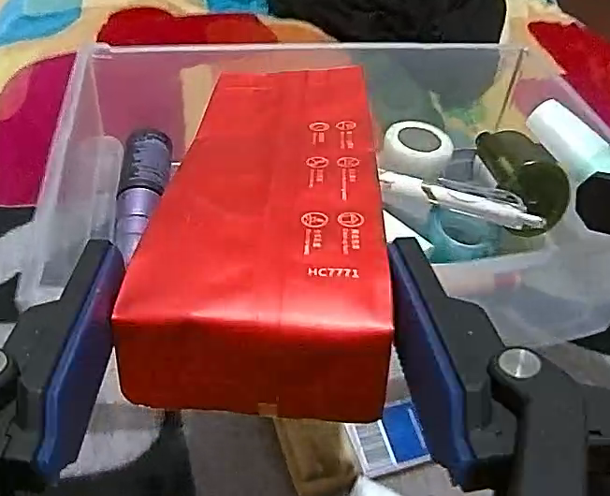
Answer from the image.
far object the long red box near (274, 214) vs the spot at pixel (269, 456): The spot at pixel (269, 456)
far object the spot at pixel (250, 220) vs the spot at pixel (92, 484): The spot at pixel (92, 484)
far object the spot at pixel (6, 447) vs the spot at pixel (326, 433): The spot at pixel (326, 433)
Euclidean the spot at pixel (6, 447)–the long red box near (274, 214): 75 mm
depth reading for the spot at pixel (420, 347): 94 mm
real distance the spot at pixel (133, 332) to the spot at pixel (326, 433): 124 mm
straight-line distance the spot at pixel (420, 347) to the spot at pixel (269, 456): 136 mm
